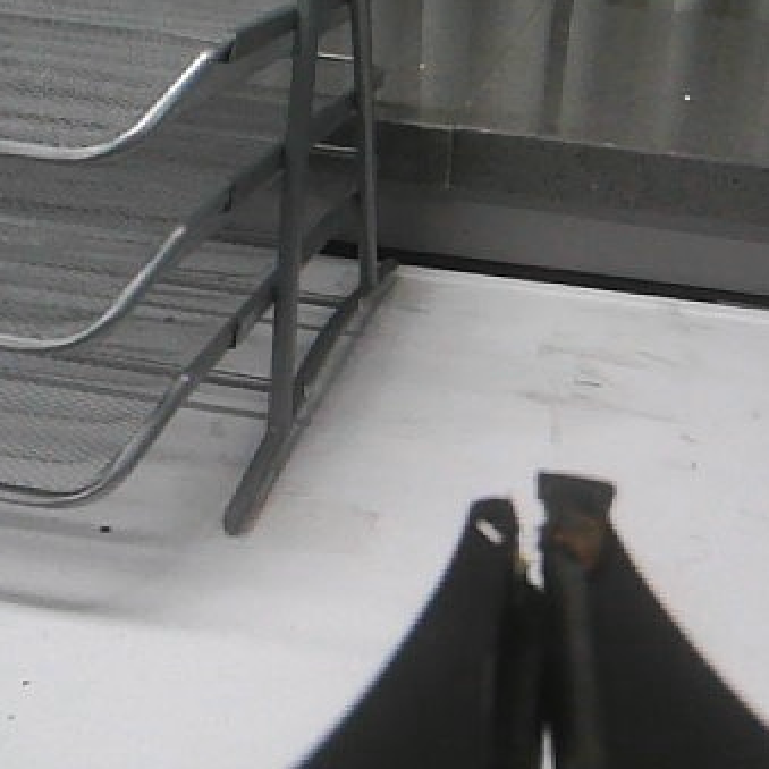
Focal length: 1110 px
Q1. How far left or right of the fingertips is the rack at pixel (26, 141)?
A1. left: 16.5 centimetres

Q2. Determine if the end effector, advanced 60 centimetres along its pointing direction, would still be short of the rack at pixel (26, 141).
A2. no

